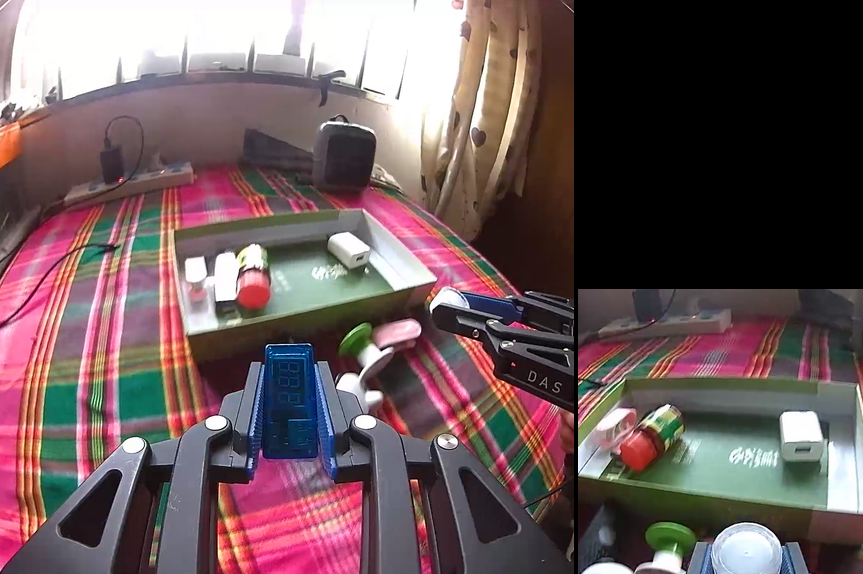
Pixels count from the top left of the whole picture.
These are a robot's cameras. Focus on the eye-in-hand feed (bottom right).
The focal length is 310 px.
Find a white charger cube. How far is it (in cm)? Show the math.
Position in the image: (801, 435)
Endpoints: (780, 437), (823, 436)
Apparent size = √((823 - 780)² + (437 - 436)²) = 43 px
True size ≈ 3.4 cm
Distance from the camera = focal length × true size / apparent size = 310 × 3.4 / 43 = 24.5 cm
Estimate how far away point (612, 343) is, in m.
0.516
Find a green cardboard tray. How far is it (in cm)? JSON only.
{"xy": [841, 489], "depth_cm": 22.3}
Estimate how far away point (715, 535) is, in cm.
20.6
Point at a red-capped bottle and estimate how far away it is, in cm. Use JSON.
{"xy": [651, 438], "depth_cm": 23.9}
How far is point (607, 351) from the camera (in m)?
0.483
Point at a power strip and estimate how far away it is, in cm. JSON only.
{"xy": [670, 325], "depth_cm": 48.8}
